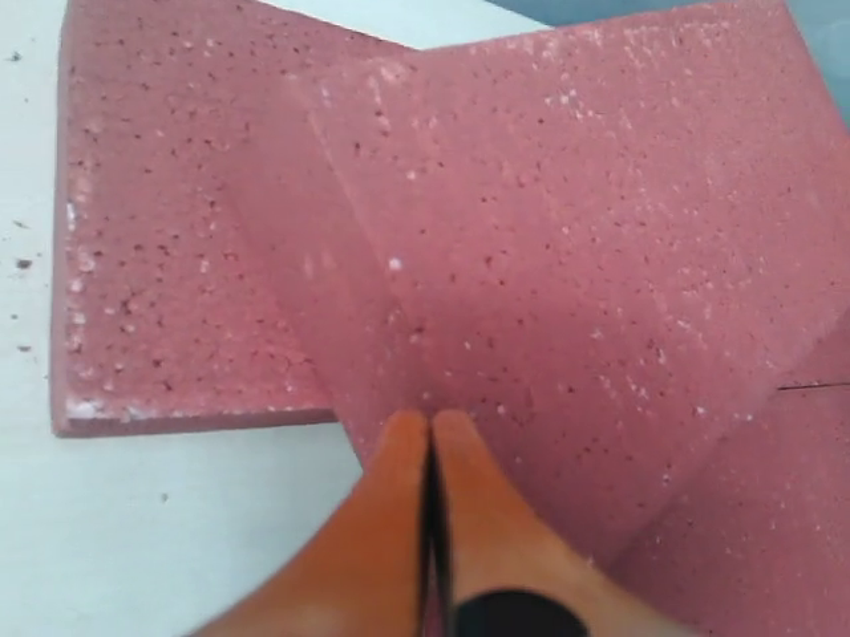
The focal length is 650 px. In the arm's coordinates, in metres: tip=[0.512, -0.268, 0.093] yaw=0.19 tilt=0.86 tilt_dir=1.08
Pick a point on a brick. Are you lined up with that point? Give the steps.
Brick: at (574, 232)
Spot straight below the gripper: (232, 465)
Error right in the image ≈ 0.046 m
Error up in the image ≈ 0.055 m
Image right, in the arm's axes = (cos(yaw), sin(yaw)) = (cos(0.19), sin(0.19)) = (0.982, 0.189)
Image up, in the arm's axes = (-sin(yaw), cos(yaw)) = (-0.189, 0.982)
Move = error right * image right + error up * image up = 0.046 * (0.982, 0.189) + 0.055 * (-0.189, 0.982) = (0.035, 0.063) m
Target = tip + move = (0.512, -0.268) + (0.035, 0.063) = (0.547, -0.205) m
Length of the move = sqrt(0.035^2 + 0.063^2) = 0.072 m
Lined up (within 0.02 m)? 0.072 >= 0.02, so no
